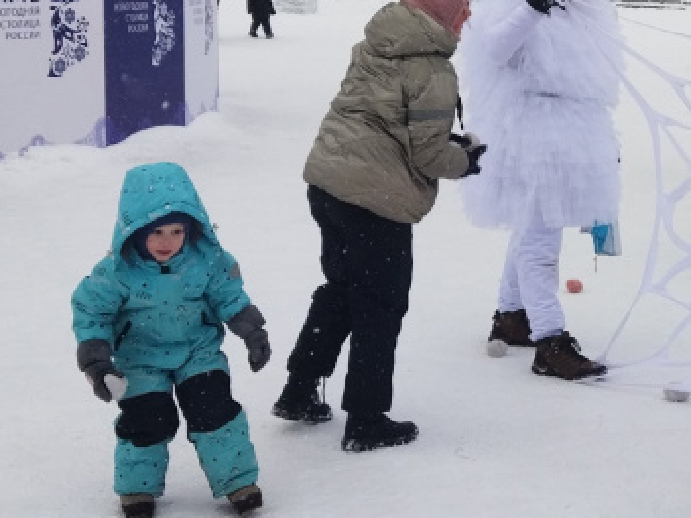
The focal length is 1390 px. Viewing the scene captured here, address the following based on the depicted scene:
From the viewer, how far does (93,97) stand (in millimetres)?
10749

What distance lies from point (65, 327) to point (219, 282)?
230cm

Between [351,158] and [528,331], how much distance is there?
1.79 metres

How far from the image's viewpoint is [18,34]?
10.2 metres

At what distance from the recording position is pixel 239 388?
18.0 ft

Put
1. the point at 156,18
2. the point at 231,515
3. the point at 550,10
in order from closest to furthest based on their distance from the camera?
the point at 231,515, the point at 550,10, the point at 156,18

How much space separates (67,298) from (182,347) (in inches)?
111

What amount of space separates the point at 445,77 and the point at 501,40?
72 cm

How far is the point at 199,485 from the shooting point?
14.8 ft

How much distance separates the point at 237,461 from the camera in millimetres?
4175

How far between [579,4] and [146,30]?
6652mm

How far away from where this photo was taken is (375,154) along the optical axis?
454 cm

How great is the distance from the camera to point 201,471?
4678mm

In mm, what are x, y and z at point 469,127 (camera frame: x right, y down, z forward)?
(502, -536, 5643)

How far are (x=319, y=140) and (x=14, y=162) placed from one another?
5734 mm

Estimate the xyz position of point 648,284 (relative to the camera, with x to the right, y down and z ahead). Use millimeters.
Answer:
(1184, 104, 5379)

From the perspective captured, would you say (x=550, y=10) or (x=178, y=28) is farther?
(x=178, y=28)

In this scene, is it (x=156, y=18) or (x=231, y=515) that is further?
(x=156, y=18)

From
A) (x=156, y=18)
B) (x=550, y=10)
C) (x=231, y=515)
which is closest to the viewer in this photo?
(x=231, y=515)

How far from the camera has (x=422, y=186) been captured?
4626 mm

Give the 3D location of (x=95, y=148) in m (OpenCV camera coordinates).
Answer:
(-1.83, -0.82, 10.61)

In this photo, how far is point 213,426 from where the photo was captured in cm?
415

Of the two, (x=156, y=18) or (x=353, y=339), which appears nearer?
(x=353, y=339)
